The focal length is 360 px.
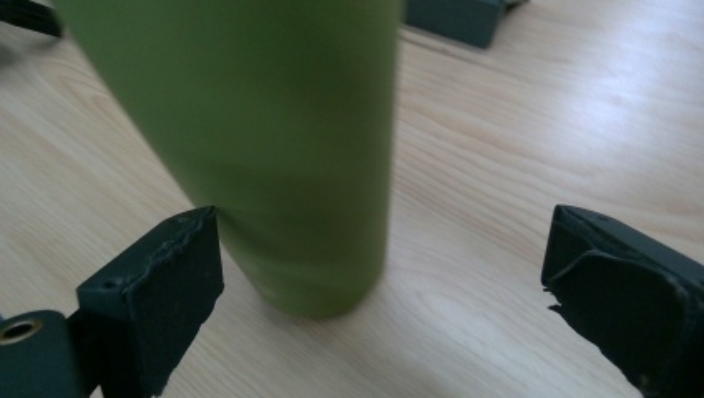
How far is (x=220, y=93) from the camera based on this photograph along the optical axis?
0.08 metres

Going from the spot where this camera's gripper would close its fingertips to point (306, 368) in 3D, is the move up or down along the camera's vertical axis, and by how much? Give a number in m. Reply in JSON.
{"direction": "down", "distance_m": 0.068}

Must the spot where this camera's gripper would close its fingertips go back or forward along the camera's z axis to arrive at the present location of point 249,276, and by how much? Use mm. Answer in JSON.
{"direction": "forward", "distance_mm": 43}

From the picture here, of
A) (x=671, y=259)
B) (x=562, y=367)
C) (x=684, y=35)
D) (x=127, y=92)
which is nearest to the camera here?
(x=671, y=259)

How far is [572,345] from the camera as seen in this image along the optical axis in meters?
0.16

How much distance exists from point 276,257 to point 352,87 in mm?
71

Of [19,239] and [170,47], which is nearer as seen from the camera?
[170,47]

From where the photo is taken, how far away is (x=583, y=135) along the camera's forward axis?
229 millimetres

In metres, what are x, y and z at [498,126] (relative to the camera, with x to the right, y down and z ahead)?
(0.099, -0.049, 0.239)

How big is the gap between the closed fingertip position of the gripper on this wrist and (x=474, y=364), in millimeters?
91

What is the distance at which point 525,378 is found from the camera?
0.503 ft

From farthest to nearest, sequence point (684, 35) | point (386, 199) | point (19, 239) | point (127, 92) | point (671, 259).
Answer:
point (684, 35) > point (19, 239) > point (386, 199) > point (127, 92) > point (671, 259)

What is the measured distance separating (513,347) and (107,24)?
0.18m

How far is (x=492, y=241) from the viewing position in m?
0.19

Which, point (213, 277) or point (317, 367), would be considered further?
point (317, 367)

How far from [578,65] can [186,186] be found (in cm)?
29.3

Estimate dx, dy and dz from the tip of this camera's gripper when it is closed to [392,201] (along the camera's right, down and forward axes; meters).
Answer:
(0.015, -0.007, 0.097)

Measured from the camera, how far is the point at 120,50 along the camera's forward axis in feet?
0.24

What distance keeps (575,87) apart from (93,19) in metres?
0.28

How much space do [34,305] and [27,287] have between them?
0.01 metres

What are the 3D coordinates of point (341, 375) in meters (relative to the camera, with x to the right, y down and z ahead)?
(-0.004, 0.078, 0.159)

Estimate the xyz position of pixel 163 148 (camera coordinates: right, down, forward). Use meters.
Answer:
(-0.050, -0.014, 0.097)

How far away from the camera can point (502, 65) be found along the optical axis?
27.4 cm

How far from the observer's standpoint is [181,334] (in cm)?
7.3

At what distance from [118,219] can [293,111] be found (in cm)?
18.4

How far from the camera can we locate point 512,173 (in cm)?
21.6

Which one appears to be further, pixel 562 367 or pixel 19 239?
pixel 19 239
